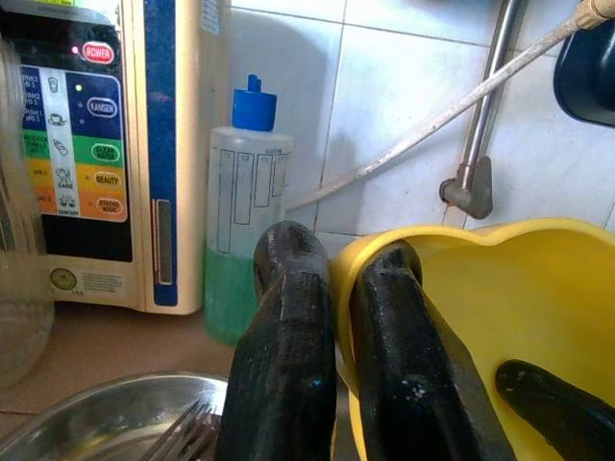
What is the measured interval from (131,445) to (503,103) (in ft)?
1.595

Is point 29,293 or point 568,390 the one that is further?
point 29,293

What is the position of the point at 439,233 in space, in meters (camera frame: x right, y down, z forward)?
(0.033, 0.002, 0.101)

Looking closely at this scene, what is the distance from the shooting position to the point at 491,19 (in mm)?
426

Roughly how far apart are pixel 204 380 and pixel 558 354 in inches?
7.55

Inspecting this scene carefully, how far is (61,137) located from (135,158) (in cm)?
4.9

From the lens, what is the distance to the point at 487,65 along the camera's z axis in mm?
423

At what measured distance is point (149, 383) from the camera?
23.3 centimetres

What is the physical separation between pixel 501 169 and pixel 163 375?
0.440m

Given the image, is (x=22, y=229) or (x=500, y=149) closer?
(x=22, y=229)

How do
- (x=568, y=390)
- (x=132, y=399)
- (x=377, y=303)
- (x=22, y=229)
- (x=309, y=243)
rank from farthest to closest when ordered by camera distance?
(x=22, y=229) > (x=132, y=399) > (x=568, y=390) > (x=309, y=243) > (x=377, y=303)

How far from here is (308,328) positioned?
64mm

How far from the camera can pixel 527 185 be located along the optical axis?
49.3cm

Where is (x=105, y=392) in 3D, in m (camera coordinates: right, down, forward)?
(-0.118, 0.094, 0.219)

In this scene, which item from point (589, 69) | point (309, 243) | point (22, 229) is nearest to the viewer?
point (309, 243)

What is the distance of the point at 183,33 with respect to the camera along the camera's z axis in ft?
0.807

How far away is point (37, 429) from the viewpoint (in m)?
0.194

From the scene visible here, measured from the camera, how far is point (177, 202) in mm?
284

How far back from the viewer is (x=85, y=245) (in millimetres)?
291

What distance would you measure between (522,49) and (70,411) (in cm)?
52.2

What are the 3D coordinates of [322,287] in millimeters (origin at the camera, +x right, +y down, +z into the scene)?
(2, 11, 75)

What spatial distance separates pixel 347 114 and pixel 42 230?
0.322 meters

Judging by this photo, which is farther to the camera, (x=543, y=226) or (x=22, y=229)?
(x=22, y=229)
